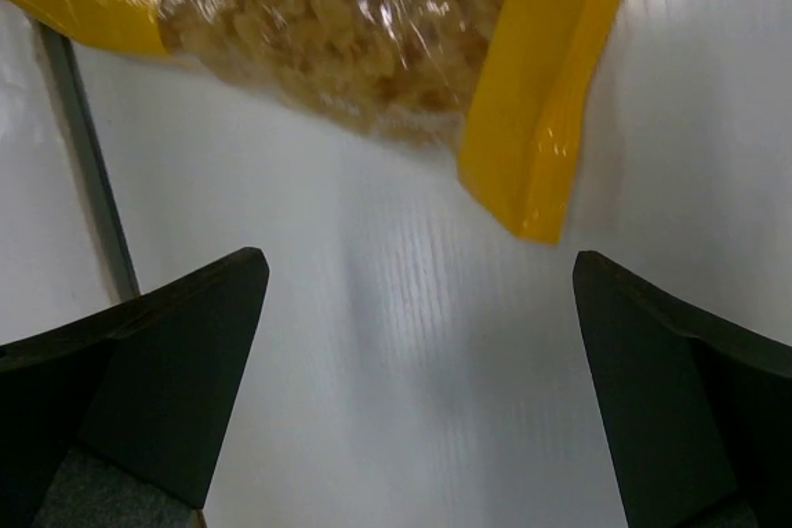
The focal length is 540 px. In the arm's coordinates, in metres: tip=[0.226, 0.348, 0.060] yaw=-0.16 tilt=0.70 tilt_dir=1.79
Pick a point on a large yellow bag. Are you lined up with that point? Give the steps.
Large yellow bag: at (421, 4)
Spot straight below the gripper: (460, 219)
Offset right in the image ≈ -0.002 m
Offset up in the image ≈ 0.069 m
Image right, in the arm's axes = (cos(yaw), sin(yaw)) = (cos(-0.16), sin(-0.16)) = (0.987, -0.159)
Image up, in the arm's axes = (-sin(yaw), cos(yaw)) = (0.159, 0.987)
Move = offset right · image right + offset up · image up = -0.002 · (0.987, -0.159) + 0.069 · (0.159, 0.987) = (0.009, 0.068) m
Target = tip + move = (0.226, 0.348) + (0.009, 0.068) = (0.235, 0.416) m
Length of the move = √(0.009² + 0.068²) = 0.069 m
Lined up (within 0.02 m)? 0.069 ≥ 0.02, so no
